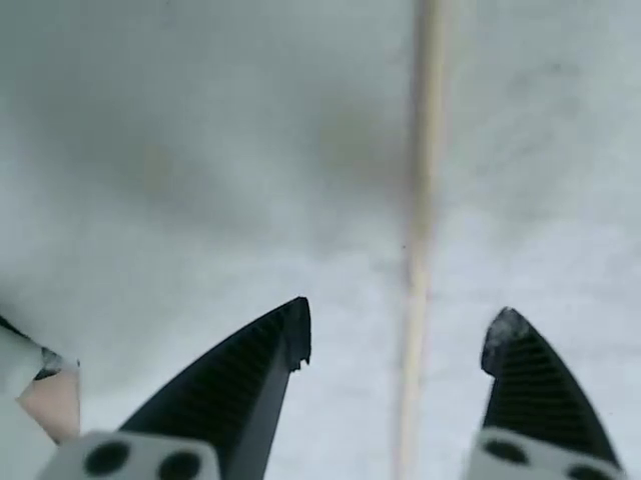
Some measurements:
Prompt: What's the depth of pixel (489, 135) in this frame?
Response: 14.0 centimetres

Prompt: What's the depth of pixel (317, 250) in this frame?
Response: 14.9 centimetres

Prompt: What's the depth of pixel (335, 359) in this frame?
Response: 16.9 centimetres

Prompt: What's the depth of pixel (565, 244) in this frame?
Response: 15.8 centimetres

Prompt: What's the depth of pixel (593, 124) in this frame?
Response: 14.3 centimetres

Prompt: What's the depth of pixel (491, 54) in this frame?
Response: 13.2 centimetres

